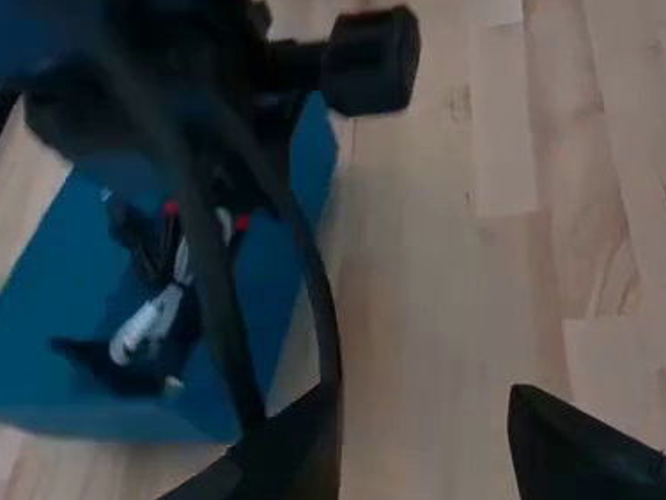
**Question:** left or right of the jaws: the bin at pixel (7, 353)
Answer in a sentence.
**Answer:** To line up with the bin at pixel (7, 353), the gripper must shift left.

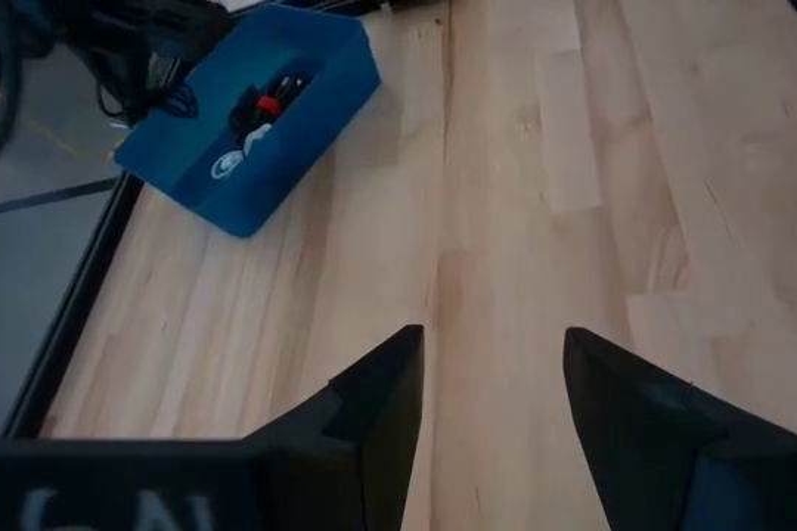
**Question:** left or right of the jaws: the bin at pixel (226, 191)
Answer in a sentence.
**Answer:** To line up with the bin at pixel (226, 191), the gripper must shift left.

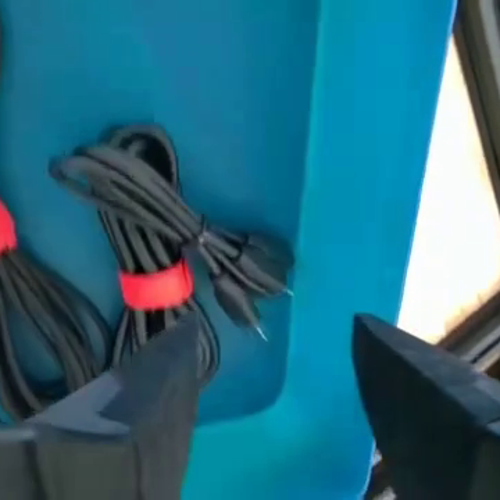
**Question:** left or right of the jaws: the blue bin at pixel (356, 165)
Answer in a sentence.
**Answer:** To line up with the blue bin at pixel (356, 165), the gripper must shift right.

